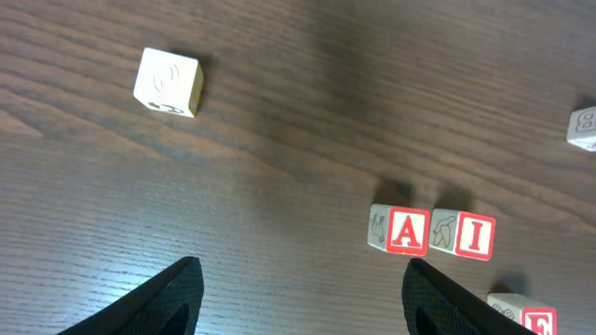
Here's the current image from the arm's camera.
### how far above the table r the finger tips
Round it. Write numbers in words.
twelve centimetres

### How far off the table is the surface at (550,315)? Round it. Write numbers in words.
three centimetres

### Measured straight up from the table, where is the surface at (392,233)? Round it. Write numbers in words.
three centimetres

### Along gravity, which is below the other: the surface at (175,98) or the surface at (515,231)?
the surface at (515,231)

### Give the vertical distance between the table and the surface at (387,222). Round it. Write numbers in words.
three centimetres

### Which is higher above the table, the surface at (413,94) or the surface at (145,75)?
the surface at (145,75)

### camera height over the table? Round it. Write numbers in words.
twenty-one centimetres

